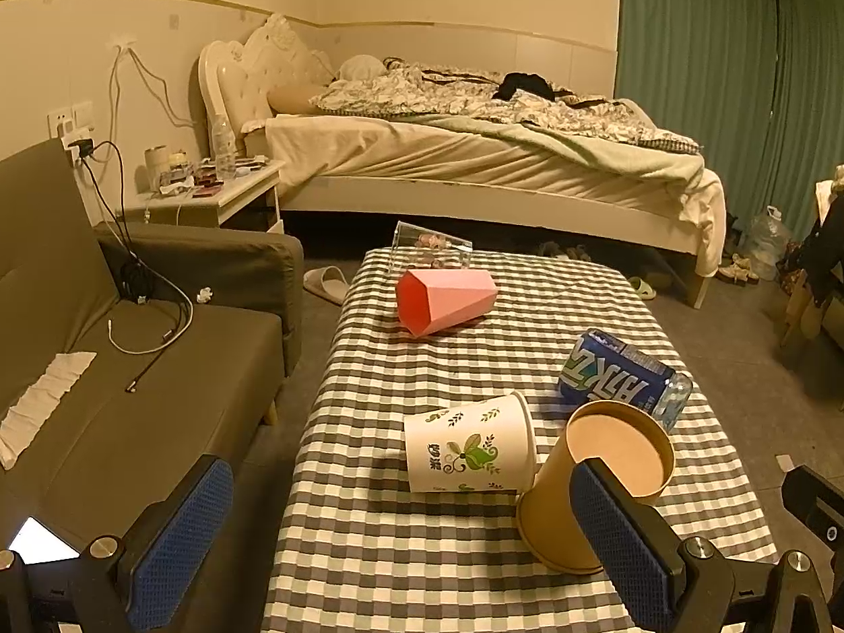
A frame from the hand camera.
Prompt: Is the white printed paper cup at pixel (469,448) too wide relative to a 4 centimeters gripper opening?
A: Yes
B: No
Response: A

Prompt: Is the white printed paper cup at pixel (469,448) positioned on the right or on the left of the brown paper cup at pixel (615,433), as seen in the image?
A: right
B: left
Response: B

